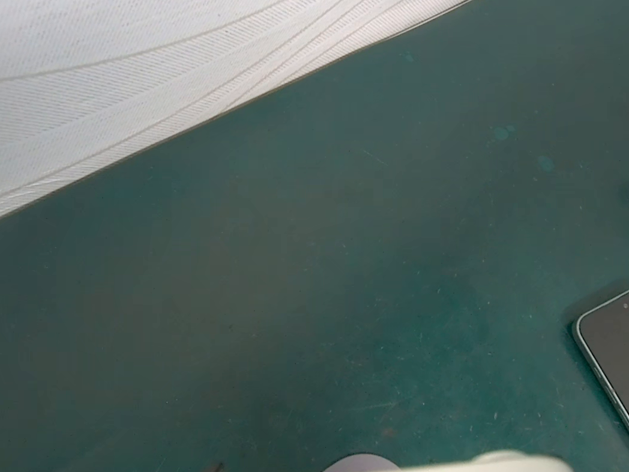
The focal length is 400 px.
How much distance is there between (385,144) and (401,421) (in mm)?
194

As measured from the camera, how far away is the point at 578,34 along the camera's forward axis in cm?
36.5

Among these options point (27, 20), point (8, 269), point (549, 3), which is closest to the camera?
point (27, 20)

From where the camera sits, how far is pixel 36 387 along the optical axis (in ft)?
0.846

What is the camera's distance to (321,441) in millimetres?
231

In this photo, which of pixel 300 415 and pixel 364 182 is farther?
pixel 364 182

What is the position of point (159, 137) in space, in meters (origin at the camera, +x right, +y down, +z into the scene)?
(-0.115, -0.070, 0.338)

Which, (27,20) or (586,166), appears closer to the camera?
(27,20)

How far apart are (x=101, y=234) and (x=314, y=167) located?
0.495 ft

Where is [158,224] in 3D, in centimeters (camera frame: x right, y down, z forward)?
(-10.4, -0.7, 30.0)

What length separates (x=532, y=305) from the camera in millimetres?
256

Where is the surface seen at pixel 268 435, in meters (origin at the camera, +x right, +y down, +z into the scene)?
(-0.025, 0.108, 0.236)

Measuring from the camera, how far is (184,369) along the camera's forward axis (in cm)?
25.6

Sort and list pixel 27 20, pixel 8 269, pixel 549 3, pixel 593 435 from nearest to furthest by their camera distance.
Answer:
pixel 593 435
pixel 27 20
pixel 8 269
pixel 549 3

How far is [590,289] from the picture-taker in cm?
25.8

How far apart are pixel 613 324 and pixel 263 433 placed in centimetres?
23.5

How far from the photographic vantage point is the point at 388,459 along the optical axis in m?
0.224

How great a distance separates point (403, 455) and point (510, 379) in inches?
3.20

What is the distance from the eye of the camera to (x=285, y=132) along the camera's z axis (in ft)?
1.081

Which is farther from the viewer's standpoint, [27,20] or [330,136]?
[330,136]

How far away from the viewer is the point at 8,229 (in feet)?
0.989

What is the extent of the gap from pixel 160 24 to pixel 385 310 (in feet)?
0.735

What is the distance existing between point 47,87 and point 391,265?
23.6 centimetres
